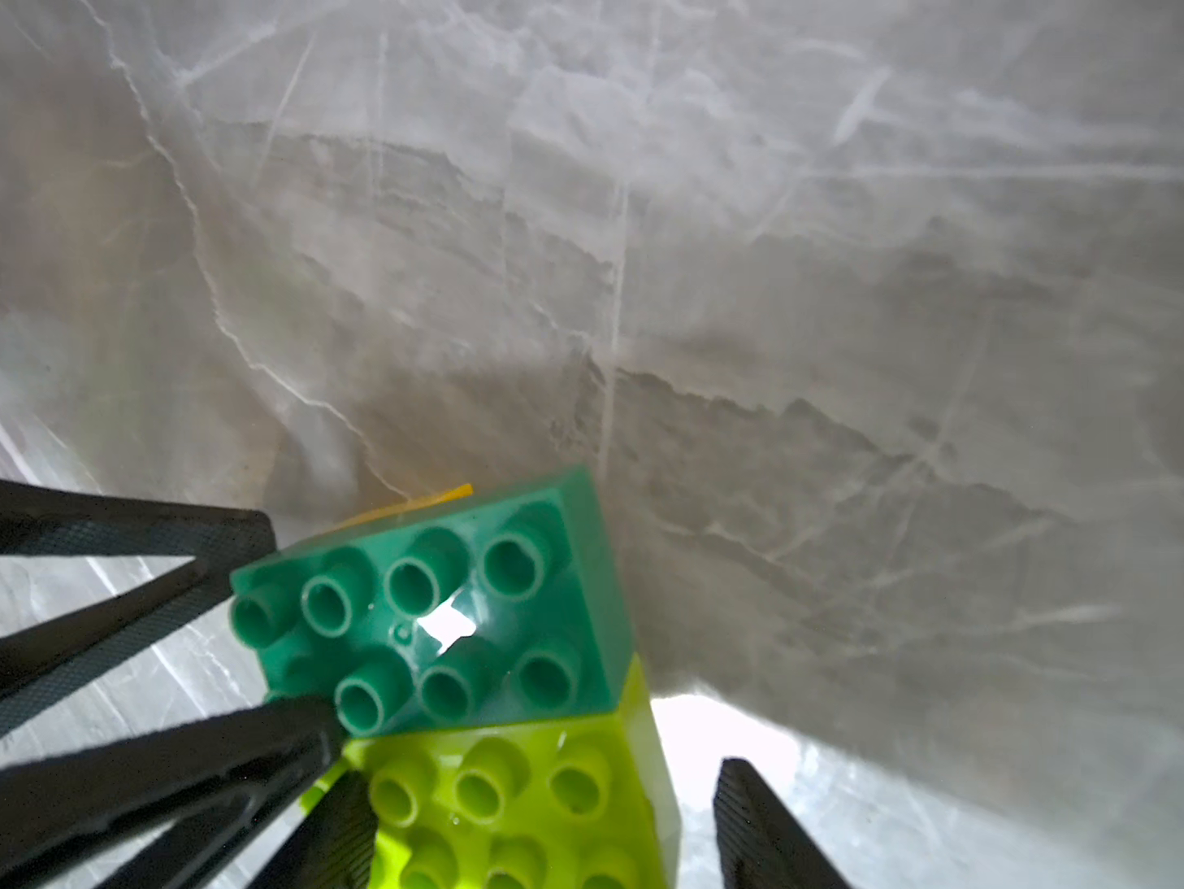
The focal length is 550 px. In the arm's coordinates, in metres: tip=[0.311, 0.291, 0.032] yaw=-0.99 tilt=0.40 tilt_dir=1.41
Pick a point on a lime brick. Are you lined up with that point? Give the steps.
Lime brick: at (514, 820)
Spot straight below the gripper: (533, 798)
Gap right in the image ~ -0.001 m
Gap up in the image ~ 0.003 m
Image right, in the arm's axes = (cos(yaw), sin(yaw)) = (cos(-0.99), sin(-0.99)) = (0.549, -0.836)
Image up, in the arm's axes = (-sin(yaw), cos(yaw)) = (0.836, 0.549)
Move = gap right * image right + gap up * image up = -0.001 * (0.549, -0.836) + 0.003 * (0.836, 0.549) = (0.002, 0.002) m
New position = tip + move = (0.311, 0.291) + (0.002, 0.002) = (0.313, 0.293) m
Length of the move = sqrt(0.002**2 + 0.002**2) = 0.003 m
Lined up (within 0.02 m)? 0.003 < 0.02, so yes
